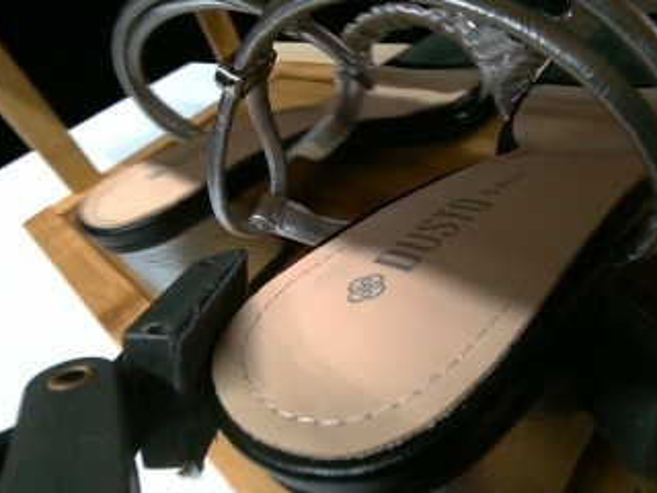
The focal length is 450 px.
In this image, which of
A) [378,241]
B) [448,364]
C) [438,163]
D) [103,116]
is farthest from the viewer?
[103,116]

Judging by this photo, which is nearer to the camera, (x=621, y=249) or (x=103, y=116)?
(x=621, y=249)

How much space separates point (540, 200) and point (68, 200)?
291mm

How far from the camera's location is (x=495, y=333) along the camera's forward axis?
62mm

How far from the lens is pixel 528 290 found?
0.218 ft

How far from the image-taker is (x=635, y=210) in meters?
0.080

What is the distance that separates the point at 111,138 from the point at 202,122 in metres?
0.107

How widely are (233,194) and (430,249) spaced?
89 mm

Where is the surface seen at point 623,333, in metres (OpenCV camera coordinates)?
(0.047, 0.014, 0.068)

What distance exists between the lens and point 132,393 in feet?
0.226

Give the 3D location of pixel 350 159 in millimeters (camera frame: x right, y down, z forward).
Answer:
(11, -43, 217)

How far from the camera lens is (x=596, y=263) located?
0.072 meters

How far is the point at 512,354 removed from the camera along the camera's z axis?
0.059 meters

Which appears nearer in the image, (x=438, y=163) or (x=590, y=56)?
(x=590, y=56)

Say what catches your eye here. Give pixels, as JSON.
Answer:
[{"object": "thin metallic straps", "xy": [499, 58]}]

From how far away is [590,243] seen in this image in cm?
7.3

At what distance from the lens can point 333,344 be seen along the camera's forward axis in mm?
69

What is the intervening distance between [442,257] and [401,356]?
0.023 meters
